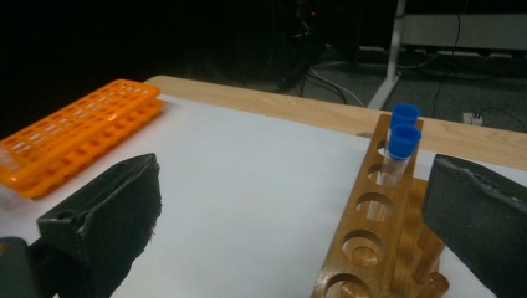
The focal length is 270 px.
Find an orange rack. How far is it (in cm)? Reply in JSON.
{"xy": [55, 147], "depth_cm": 36.4}
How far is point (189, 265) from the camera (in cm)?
25.2
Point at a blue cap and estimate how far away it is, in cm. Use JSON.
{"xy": [405, 134], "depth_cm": 16.3}
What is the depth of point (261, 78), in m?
1.676
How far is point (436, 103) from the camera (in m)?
1.413
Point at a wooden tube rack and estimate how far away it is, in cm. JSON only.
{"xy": [363, 277], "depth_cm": 13.8}
